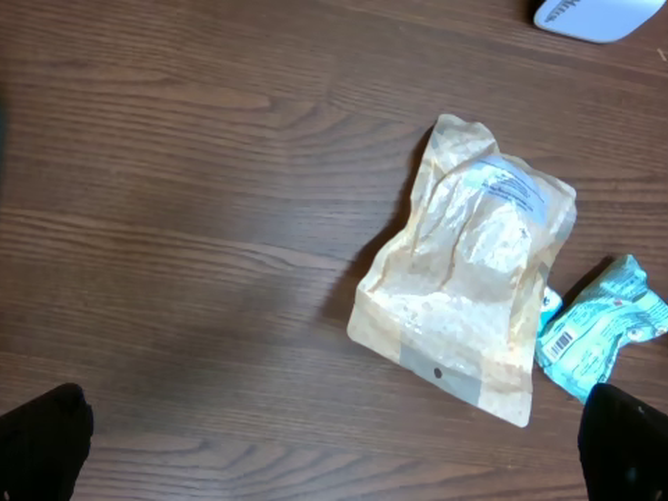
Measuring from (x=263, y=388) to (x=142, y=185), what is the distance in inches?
7.50

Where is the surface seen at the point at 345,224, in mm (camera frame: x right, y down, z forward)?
(9, -22, 382)

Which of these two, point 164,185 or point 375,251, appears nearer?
point 164,185

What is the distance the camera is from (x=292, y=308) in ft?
1.22

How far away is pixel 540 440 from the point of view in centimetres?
41.0

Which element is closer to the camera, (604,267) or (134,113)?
(134,113)

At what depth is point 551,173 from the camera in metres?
0.42

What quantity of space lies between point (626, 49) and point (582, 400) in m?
0.33

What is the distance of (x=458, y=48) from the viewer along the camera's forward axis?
1.326 ft

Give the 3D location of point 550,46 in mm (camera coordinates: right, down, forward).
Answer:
(198, -187, 421)

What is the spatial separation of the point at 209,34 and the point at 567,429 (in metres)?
0.46

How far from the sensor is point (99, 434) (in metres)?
0.34

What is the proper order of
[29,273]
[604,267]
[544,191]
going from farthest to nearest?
1. [604,267]
2. [544,191]
3. [29,273]

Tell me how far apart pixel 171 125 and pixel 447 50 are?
24.6 cm

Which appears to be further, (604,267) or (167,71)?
(604,267)

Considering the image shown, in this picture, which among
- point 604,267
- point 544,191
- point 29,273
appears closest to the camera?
point 29,273

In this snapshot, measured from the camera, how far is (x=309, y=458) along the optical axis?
1.222 feet

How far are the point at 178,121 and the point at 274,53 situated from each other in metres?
0.10

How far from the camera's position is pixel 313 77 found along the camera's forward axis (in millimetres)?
380

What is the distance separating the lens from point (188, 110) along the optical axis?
360mm

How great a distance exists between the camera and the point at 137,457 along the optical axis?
1.144ft

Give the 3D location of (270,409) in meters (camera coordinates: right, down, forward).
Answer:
(-0.052, 0.131, 0.368)
